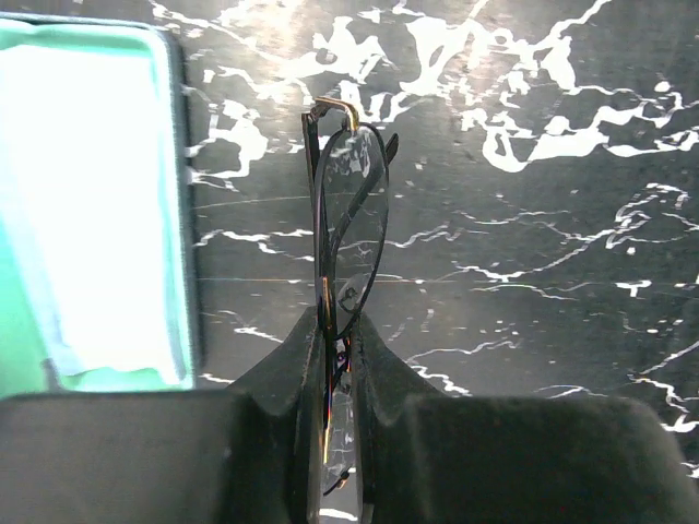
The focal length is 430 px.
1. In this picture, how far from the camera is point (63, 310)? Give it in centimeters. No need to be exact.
20
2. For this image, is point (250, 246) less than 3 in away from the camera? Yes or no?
no
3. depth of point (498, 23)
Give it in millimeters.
162
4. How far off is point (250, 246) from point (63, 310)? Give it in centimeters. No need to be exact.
10
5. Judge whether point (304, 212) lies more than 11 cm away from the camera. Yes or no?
yes
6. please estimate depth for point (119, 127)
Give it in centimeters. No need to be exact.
17
